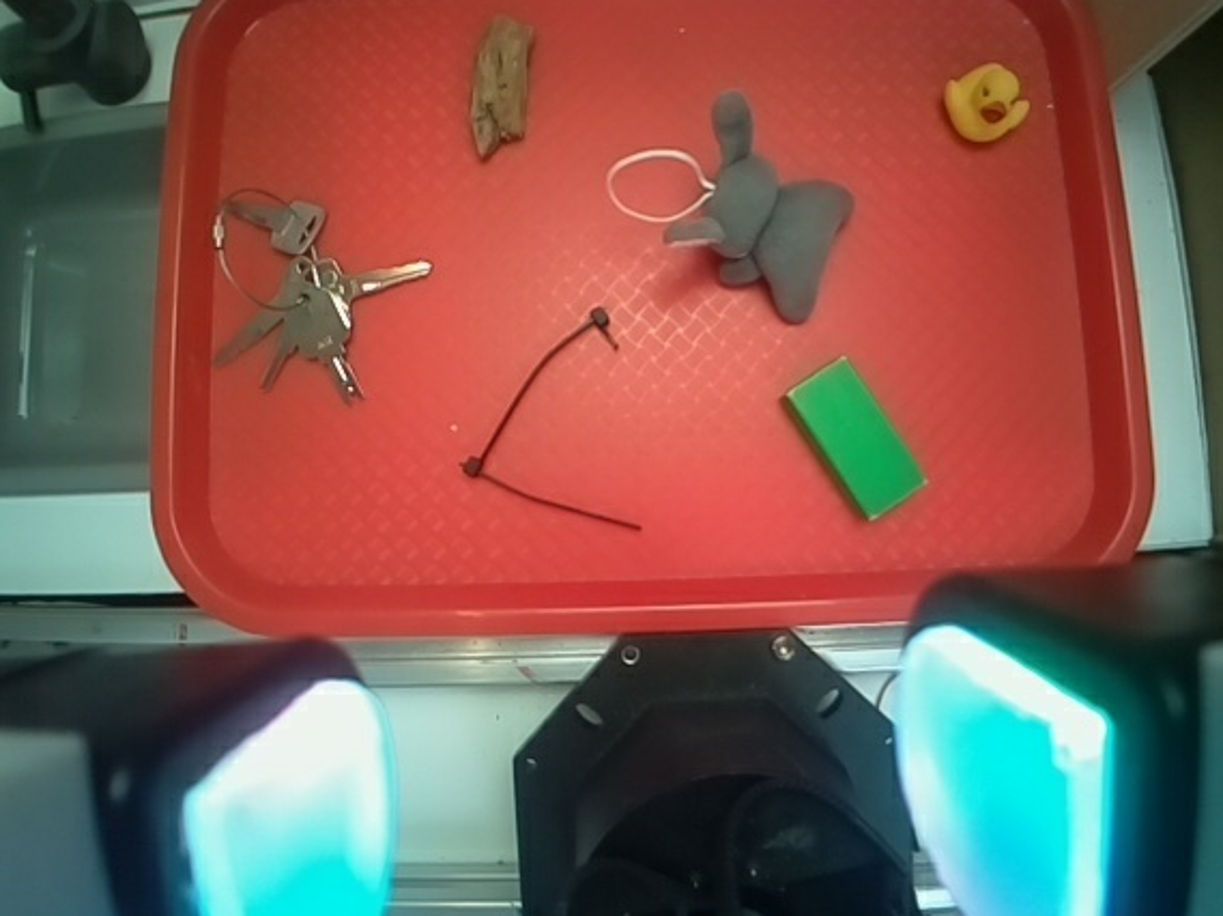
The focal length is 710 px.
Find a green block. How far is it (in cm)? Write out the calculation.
Location: (856, 437)
Opposite edges: (812, 374), (897, 503)
Size in the image = sqrt((897 - 812)^2 + (503 - 374)^2) = 154 px
Real size ≈ 6.3 cm
Distance from the camera = focal length * real size / size in the image = 710 * 6.3 / 154 = 29.0 cm
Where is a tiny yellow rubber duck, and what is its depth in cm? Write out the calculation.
Location: (987, 104)
Opposite edges: (951, 121), (1020, 87)
Size in the image = sqrt((1020 - 951)^2 + (121 - 87)^2) = 77 px
Real size ≈ 3.3 cm
Distance from the camera = focal length * real size / size in the image = 710 * 3.3 / 77 = 30.4 cm
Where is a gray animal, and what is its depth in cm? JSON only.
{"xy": [777, 229], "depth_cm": 27.3}
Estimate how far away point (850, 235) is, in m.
0.31
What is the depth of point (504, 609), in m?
0.28
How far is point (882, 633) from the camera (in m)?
0.29
